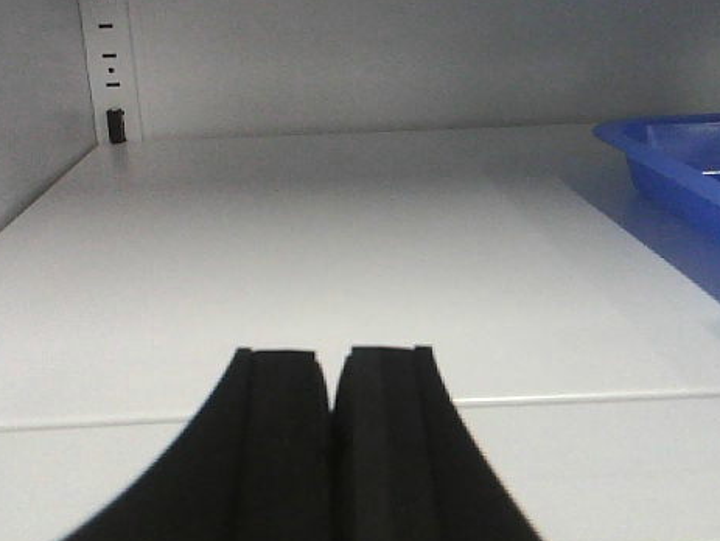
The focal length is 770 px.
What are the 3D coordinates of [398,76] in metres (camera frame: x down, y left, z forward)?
(-0.140, -0.028, 0.545)

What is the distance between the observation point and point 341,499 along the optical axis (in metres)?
0.083

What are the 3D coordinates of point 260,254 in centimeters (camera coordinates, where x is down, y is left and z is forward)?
(-0.7, 4.3, 33.5)

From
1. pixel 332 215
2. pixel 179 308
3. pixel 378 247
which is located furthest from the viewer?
pixel 332 215

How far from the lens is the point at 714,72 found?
561 mm

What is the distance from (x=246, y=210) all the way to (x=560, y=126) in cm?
27.0

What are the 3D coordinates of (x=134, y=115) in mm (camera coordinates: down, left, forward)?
(-110, 161, 537)

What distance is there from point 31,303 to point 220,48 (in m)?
0.292

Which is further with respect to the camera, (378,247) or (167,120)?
(167,120)

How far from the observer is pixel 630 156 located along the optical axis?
13.90 inches

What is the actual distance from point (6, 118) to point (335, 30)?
23.7 centimetres

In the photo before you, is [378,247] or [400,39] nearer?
[378,247]

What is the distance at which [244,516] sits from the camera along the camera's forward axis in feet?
0.260

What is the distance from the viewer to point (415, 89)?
1.804 feet

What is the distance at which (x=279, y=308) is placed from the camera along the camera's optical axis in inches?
11.12

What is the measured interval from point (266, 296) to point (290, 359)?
18.5cm

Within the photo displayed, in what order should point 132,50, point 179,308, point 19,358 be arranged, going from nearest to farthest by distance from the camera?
1. point 19,358
2. point 179,308
3. point 132,50

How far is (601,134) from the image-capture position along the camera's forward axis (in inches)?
15.14

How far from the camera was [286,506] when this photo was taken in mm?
81

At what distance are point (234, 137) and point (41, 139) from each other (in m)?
0.149

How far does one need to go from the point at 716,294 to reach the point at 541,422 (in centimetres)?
11.0

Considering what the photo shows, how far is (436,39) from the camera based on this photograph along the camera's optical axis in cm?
53.7

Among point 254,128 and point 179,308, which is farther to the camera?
point 254,128
